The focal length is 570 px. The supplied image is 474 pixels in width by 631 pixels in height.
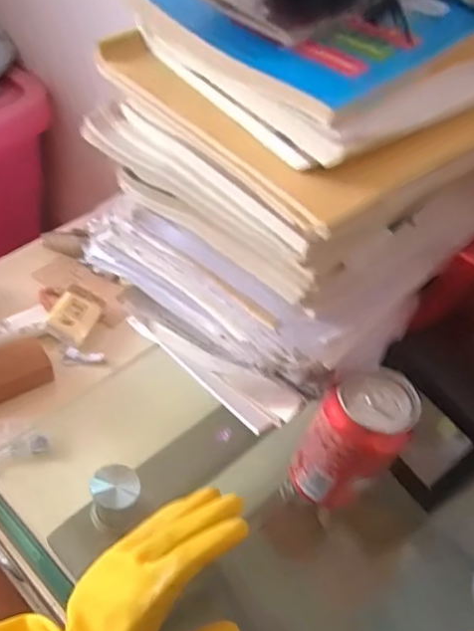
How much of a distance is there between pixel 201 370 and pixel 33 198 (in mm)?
604

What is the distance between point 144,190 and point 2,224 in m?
0.557

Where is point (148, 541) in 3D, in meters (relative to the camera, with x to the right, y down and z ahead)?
(-0.060, 0.153, 0.356)

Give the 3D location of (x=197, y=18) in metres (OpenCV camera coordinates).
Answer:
(-0.032, -0.171, 0.393)

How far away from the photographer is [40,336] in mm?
710

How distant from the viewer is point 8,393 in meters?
0.637

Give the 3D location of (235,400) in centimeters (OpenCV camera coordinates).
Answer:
(-0.6, 7.7, 49.7)

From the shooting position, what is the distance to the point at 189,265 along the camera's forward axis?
44.6 centimetres

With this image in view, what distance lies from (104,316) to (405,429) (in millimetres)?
465

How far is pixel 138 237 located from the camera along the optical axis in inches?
18.08

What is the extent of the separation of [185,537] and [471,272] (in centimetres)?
29.5

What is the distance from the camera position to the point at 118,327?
0.749m

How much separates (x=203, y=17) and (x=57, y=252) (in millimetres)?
500

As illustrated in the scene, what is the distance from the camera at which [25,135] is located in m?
0.915

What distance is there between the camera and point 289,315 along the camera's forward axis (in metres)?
0.415

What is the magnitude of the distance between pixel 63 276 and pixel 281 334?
494 mm

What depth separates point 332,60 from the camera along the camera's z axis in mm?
372

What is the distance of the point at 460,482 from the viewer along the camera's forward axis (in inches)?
17.62
